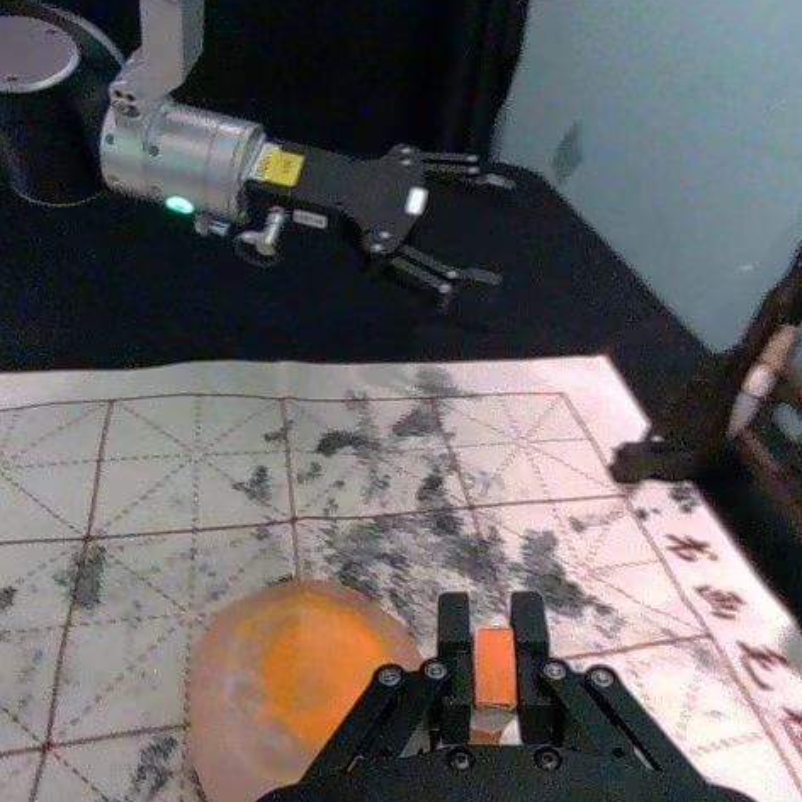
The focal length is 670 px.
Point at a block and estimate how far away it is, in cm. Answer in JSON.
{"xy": [497, 672], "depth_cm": 14.3}
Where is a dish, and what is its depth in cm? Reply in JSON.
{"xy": [226, 712], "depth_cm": 26.2}
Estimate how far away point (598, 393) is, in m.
0.491
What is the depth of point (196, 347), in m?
0.452
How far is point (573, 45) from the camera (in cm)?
75.3
